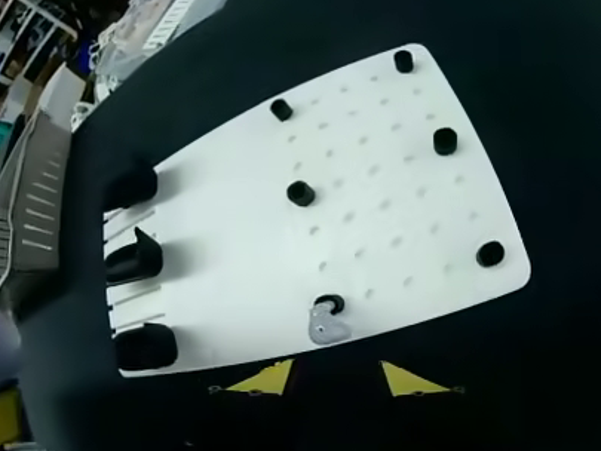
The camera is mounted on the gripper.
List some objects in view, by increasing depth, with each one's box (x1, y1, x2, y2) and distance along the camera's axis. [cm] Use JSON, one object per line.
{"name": "black cylindrical peg", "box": [476, 240, 505, 267], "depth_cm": 12.8}
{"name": "black cylindrical peg", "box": [433, 128, 457, 156], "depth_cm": 14.1}
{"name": "black cylindrical peg", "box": [393, 50, 414, 74], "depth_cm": 15.7}
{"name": "white pegboard", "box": [104, 45, 531, 375], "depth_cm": 15.9}
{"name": "black cylindrical peg", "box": [286, 181, 316, 208], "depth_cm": 16.1}
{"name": "black plastic holder", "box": [105, 227, 163, 286], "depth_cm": 16.6}
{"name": "black cylindrical peg", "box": [270, 98, 292, 122], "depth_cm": 17.3}

